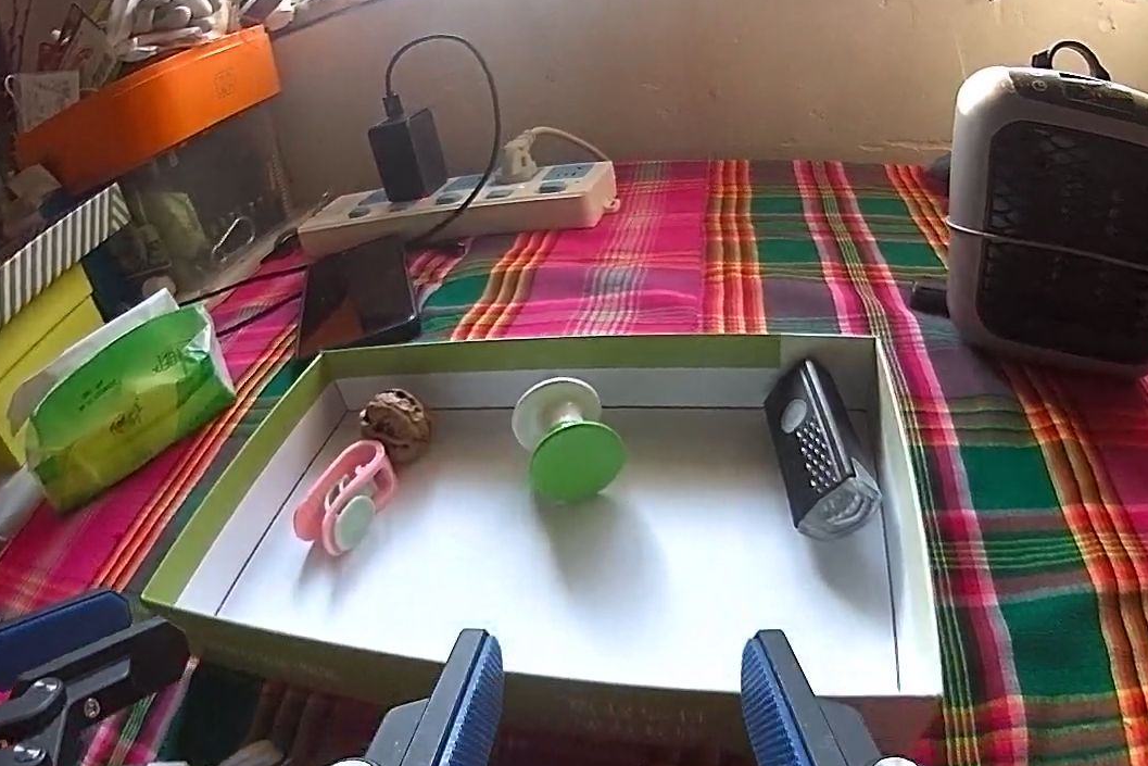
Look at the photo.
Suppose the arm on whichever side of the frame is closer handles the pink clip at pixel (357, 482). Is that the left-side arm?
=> yes
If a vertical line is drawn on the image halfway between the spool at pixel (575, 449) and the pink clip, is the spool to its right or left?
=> right
